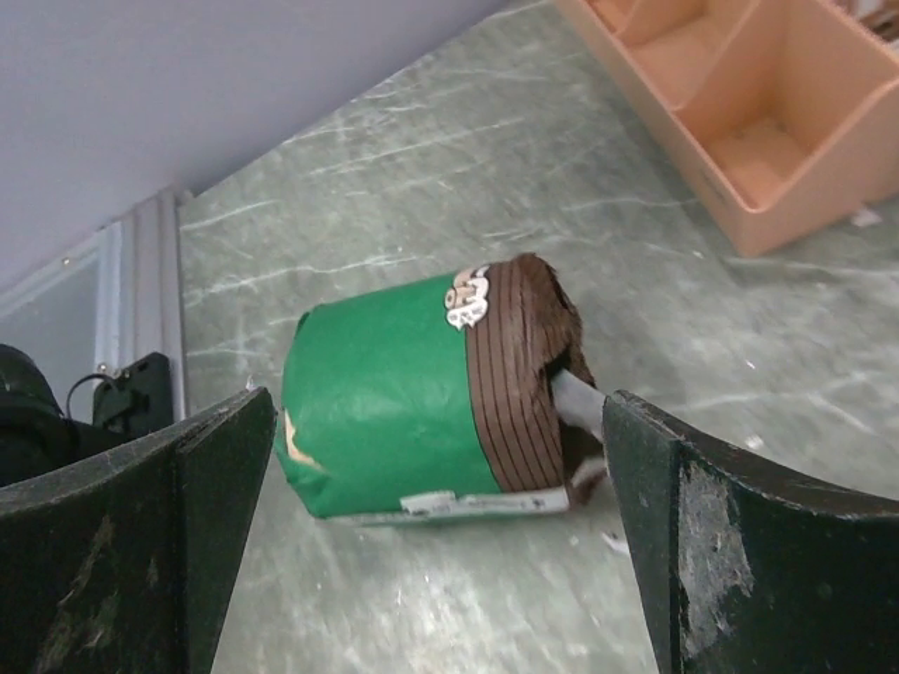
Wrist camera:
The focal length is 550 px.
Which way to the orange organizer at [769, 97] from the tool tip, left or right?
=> To center on the orange organizer at [769, 97], the arm must translate right.
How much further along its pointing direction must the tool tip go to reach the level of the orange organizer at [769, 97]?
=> The axial distance from the jaws to the orange organizer at [769, 97] is 8.7 in.
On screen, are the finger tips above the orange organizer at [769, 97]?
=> No.
